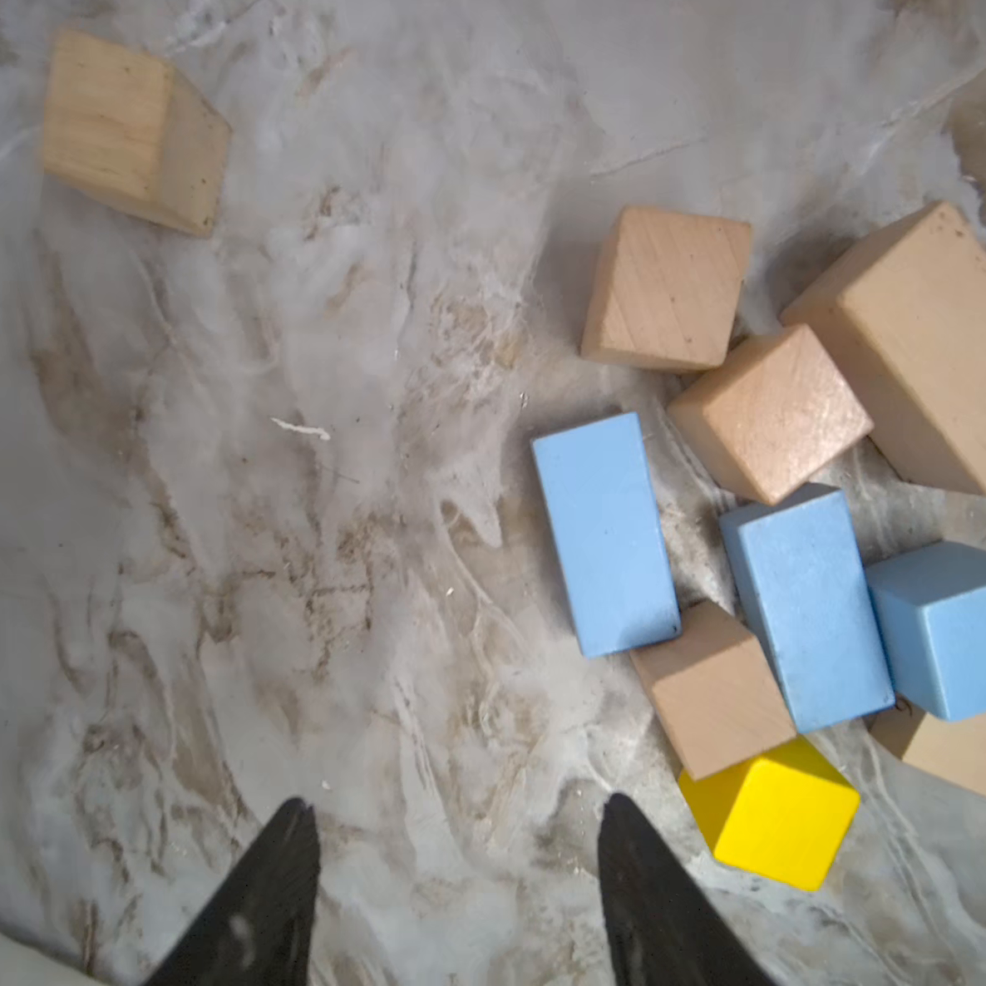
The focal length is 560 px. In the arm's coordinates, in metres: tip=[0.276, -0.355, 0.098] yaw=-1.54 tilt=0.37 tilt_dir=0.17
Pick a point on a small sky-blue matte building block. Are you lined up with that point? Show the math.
Small sky-blue matte building block: pixel (960, 603)
Spot straight below the gripper: (475, 643)
Offset right in the picture ≈ 0.120 m
Offset up in the picture ≈ 0.021 m
Picture right, in the arm's axes = (cos(yaw), sin(yaw)) = (cos(-1.54), sin(-1.54)) = (0.031, -1.000)
Picture up, in the arm's axes = (-sin(yaw), cos(yaw)) = (1.000, 0.031)
Move = offset right · picture right + offset up · picture up = 0.120 · (0.031, -1.000) + 0.021 · (1.000, 0.031) = (0.025, -0.119) m
New position = tip + move = (0.276, -0.355) + (0.025, -0.119) = (0.301, -0.474) m
Length of the move = √(0.025² + (-0.119)²) = 0.122 m
Lined up (within 0.02 m)? 0.122 ≥ 0.02, so no
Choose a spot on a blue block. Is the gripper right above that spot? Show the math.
Blue block: pixel (594, 457)
Spot straight below the gripper: (475, 643)
Offset right in the picture ≈ 0.034 m
Offset up in the picture ≈ 0.054 m
Picture right, in the arm's axes = (cos(yaw), sin(yaw)) = (cos(-1.54), sin(-1.54)) = (0.031, -1.000)
Picture up, in the arm's axes = (-sin(yaw), cos(yaw)) = (1.000, 0.031)
Move = offset right · picture right + offset up · picture up = 0.034 · (0.031, -1.000) + 0.054 · (1.000, 0.031) = (0.055, -0.032) m
New position = tip + move = (0.276, -0.355) + (0.055, -0.032) = (0.331, -0.387) m
Length of the move = √(0.055² + (-0.032)²) = 0.064 m
Lined up (within 0.02 m)? 0.064 ≥ 0.02, so no
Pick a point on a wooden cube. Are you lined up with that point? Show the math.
Wooden cube: pixel (134, 135)
Spot straight below the gripper: (475, 643)
Offset right in the picture ≈ -0.078 m
Offset up in the picture ≈ 0.126 m
Picture right, in the arm's axes = (cos(yaw), sin(yaw)) = (cos(-1.54), sin(-1.54)) = (0.031, -1.000)
Picture up, in the arm's axes = (-sin(yaw), cos(yaw)) = (1.000, 0.031)
Move = offset right · picture right + offset up · picture up = -0.078 · (0.031, -1.000) + 0.126 · (1.000, 0.031) = (0.124, 0.082) m
New position = tip + move = (0.276, -0.355) + (0.124, 0.082) = (0.400, -0.273) m
Length of the move = √(0.124² + 0.082²) = 0.149 m
Lined up (within 0.02 m)? 0.149 ≥ 0.02, so no
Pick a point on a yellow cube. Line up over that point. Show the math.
Yellow cube: pixel (777, 807)
Spot straight below the gripper: (475, 643)
Offset right in the picture ≈ 0.080 m
Offset up in the picture ≈ -0.030 m
Picture right, in the arm's axes = (cos(yaw), sin(yaw)) = (cos(-1.54), sin(-1.54)) = (0.031, -1.000)
Picture up, in the arm's axes = (-sin(yaw), cos(yaw)) = (1.000, 0.031)
Move = offset right · picture right + offset up · picture up = 0.080 · (0.031, -1.000) + (-0.030) · (1.000, 0.031) = (-0.028, -0.081) m
New position = tip + move = (0.276, -0.355) + (-0.028, -0.081) = (0.248, -0.436) m
Length of the move = √((-0.028)² + (-0.081)²) = 0.086 m
Lined up before the move (within 0.02 m)? 0.086 ≥ 0.02, so no
